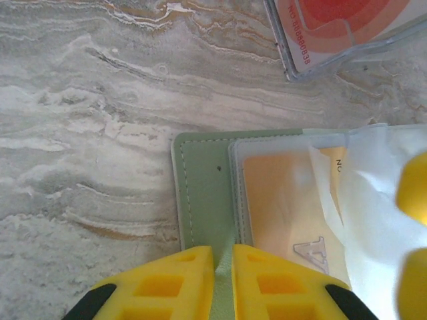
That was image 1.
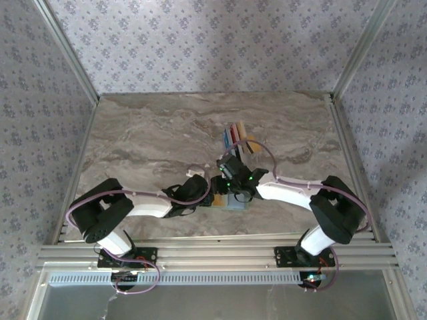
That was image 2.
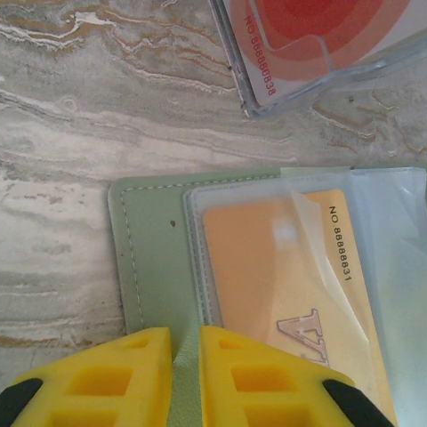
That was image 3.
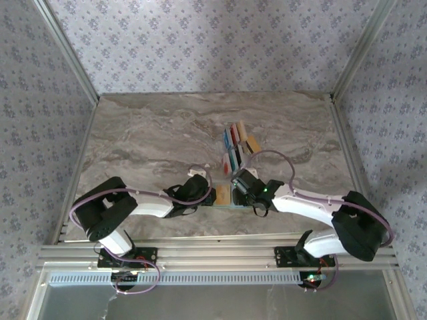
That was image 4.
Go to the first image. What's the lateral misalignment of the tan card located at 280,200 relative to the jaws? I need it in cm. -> Right 2.4 cm.
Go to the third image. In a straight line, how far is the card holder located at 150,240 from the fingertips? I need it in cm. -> 2.9 cm.
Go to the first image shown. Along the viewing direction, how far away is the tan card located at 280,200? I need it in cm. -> 10.5 cm.
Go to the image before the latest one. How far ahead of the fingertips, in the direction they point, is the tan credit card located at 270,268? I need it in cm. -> 1.9 cm.
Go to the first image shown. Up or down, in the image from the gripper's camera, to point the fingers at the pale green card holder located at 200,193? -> Up.
